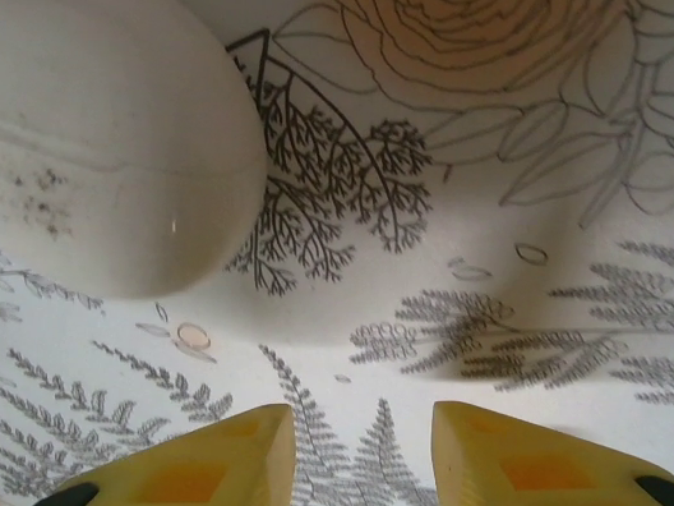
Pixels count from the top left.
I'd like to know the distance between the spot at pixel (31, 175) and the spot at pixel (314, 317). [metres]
Roughly 0.054 metres.

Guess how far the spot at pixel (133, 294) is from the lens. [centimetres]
I'd estimate 7.6 centimetres.

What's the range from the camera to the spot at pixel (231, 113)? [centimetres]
It's about 6.3 centimetres away.

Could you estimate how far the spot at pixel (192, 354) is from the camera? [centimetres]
11.4 centimetres.

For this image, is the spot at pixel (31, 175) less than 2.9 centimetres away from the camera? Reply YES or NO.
NO.

